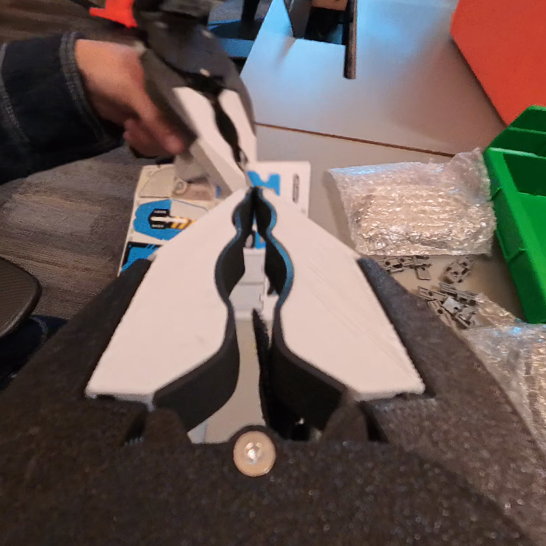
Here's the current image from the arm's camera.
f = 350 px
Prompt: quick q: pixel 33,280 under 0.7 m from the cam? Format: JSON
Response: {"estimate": true}

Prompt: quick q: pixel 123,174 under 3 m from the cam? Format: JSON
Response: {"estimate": true}

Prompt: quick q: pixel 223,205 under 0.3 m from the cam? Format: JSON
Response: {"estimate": true}

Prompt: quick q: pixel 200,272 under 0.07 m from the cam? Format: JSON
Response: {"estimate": false}

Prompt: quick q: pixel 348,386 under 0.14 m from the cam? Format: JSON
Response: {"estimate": true}

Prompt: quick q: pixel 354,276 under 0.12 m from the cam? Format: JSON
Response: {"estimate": true}

